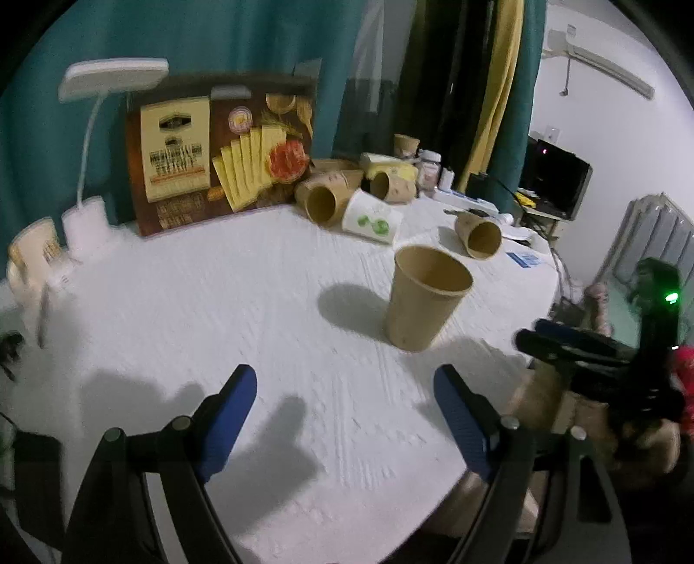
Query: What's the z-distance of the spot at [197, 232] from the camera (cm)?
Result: 37.3 cm.
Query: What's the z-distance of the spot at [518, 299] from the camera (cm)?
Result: 35.0 cm.
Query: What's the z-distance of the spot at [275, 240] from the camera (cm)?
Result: 37.8 cm.
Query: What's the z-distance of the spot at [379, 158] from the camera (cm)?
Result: 56.1 cm.
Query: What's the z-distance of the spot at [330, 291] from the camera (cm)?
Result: 30.3 cm.
